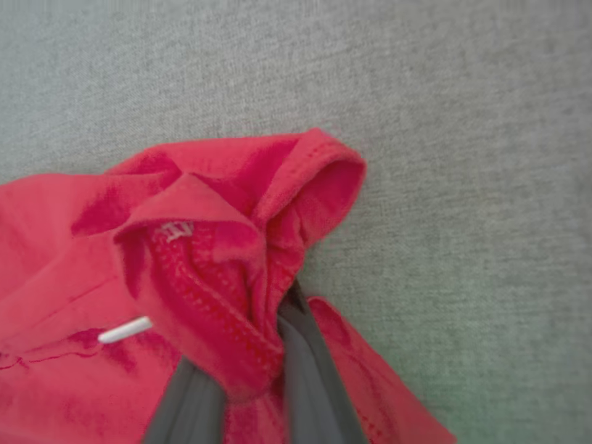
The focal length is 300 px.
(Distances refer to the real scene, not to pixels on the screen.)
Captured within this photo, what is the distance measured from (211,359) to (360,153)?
70mm

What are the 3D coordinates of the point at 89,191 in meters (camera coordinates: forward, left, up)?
(0.095, 0.070, 0.010)

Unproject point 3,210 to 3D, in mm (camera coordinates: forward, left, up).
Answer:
(113, 124, 5)

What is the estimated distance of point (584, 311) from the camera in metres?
0.080

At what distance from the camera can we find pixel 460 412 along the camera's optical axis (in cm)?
8.5

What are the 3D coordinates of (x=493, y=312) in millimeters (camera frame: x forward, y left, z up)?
(84, -51, -24)

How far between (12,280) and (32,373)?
0.039 m

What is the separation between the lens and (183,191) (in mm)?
74

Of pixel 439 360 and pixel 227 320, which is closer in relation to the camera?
pixel 227 320

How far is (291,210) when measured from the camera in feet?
0.278

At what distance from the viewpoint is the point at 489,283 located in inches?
3.34

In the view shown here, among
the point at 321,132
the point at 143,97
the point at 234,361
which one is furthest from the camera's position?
the point at 143,97

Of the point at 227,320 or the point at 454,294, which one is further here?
the point at 454,294

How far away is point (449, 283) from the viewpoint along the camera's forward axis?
0.087m

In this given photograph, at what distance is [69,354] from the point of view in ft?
0.344

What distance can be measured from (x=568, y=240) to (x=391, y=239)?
4.2cm

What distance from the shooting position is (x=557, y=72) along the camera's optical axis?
3.29 inches

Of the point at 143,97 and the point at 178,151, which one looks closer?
the point at 178,151

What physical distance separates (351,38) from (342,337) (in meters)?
0.092

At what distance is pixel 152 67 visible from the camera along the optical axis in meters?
0.122

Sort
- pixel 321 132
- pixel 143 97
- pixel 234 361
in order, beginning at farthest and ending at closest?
pixel 143 97 > pixel 321 132 > pixel 234 361

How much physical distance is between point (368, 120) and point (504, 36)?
4.2 centimetres
